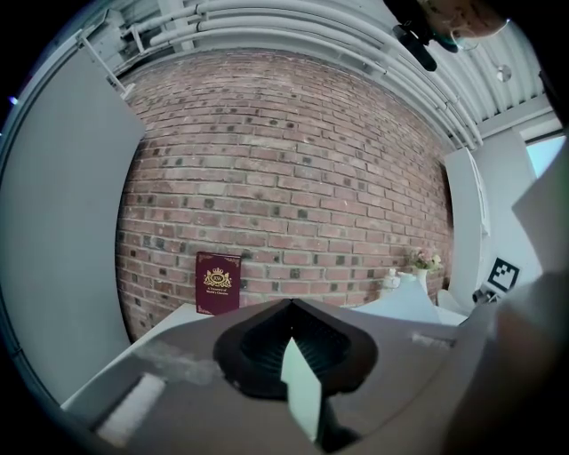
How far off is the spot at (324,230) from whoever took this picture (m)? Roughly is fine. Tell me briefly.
The spot at (324,230) sits 0.52 meters from the camera.
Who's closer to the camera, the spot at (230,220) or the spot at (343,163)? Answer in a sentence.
Of the two, the spot at (230,220) and the spot at (343,163), the one nearest the camera is the spot at (230,220).
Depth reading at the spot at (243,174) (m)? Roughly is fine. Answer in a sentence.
The picture puts the spot at (243,174) at a depth of 0.48 meters.
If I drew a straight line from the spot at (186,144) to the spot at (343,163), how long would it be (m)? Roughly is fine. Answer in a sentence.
The direct distance between the spot at (186,144) and the spot at (343,163) works out to 0.71 meters.
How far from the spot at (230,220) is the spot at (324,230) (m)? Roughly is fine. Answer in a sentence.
Taking depth into account, the spot at (324,230) and the spot at (230,220) are 0.36 meters apart.
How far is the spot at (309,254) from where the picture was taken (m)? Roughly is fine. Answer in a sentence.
Seen from the camera, the spot at (309,254) lies at a depth of 0.51 meters.
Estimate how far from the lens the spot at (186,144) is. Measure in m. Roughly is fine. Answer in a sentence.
The z-distance from the camera to the spot at (186,144) is 0.45 meters.
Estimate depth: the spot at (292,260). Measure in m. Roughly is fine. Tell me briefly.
The depth at the spot at (292,260) is 0.50 meters.
